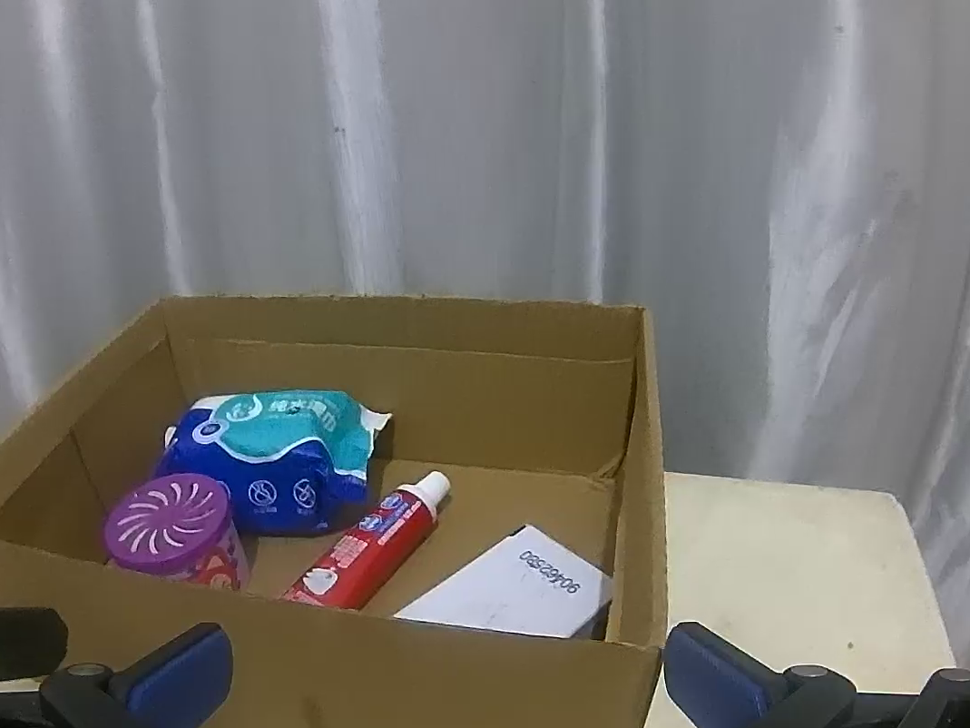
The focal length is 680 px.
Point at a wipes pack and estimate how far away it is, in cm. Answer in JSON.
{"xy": [291, 451], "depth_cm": 35.2}
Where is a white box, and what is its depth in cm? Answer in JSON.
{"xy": [528, 583], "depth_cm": 29.6}
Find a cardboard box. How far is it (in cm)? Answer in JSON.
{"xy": [533, 402], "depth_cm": 40.0}
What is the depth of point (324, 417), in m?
0.368
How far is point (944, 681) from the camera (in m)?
0.072
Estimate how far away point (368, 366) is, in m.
0.408
